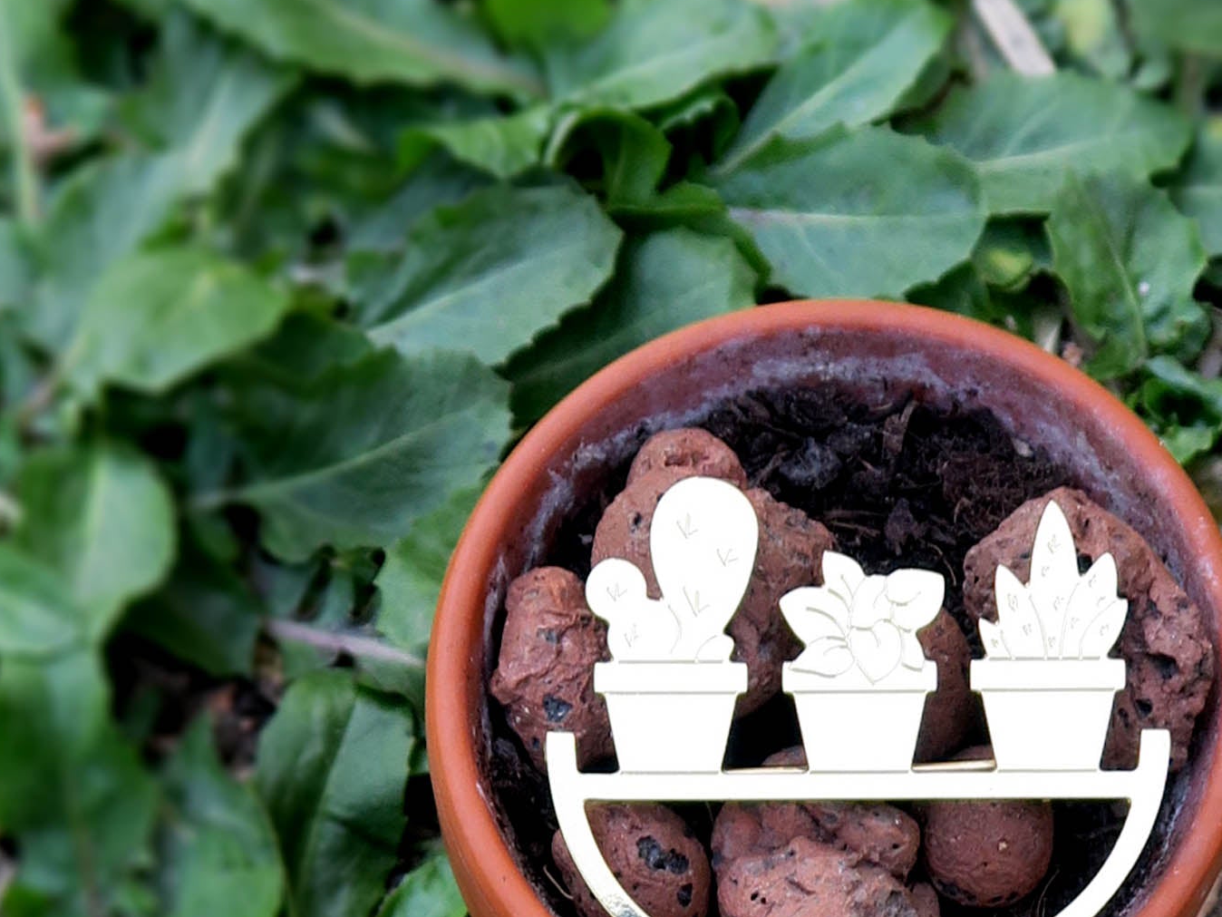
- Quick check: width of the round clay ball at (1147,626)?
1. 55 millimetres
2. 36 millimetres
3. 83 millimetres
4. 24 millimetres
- 4
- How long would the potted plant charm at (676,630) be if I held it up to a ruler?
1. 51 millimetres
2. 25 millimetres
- 2
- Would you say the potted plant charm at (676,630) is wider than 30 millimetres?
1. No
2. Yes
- 1
